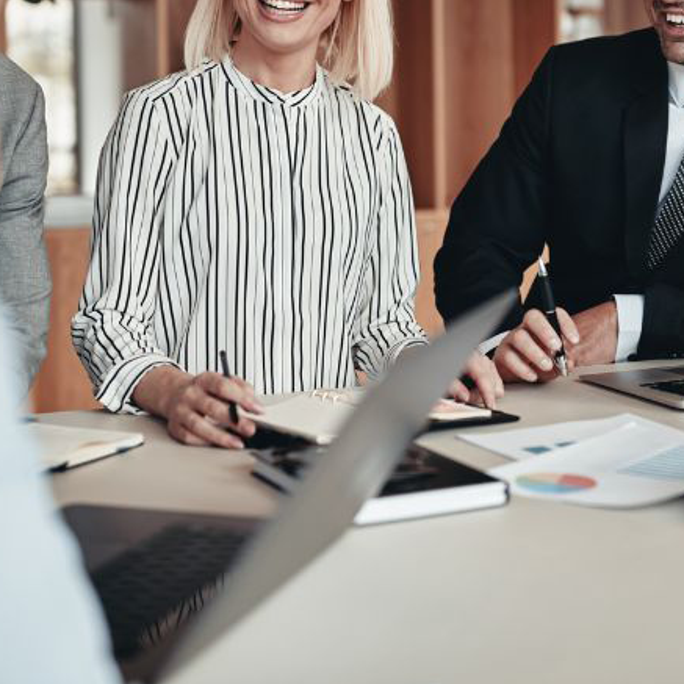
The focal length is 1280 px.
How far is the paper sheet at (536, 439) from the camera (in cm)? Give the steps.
Edge pixels: (459, 439), (637, 419)
Actual size ≈ 20.2 cm
Size in pixels = √((637 − 459)² + (439 − 419)²) = 179 px
Distance from the camera = focal length × actual size / size in pixels = 1280 × 20.2 / 179 = 144.4 cm
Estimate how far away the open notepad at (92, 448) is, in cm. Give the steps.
Edge pixels: (28, 427), (144, 440)
Actual size ≈ 12.6 cm
Size in pixels = √((144 − 28)² + (440 − 427)²) = 117 px
Distance from the camera = focal length × actual size / size in pixels = 1280 × 12.6 / 117 = 137.8 cm
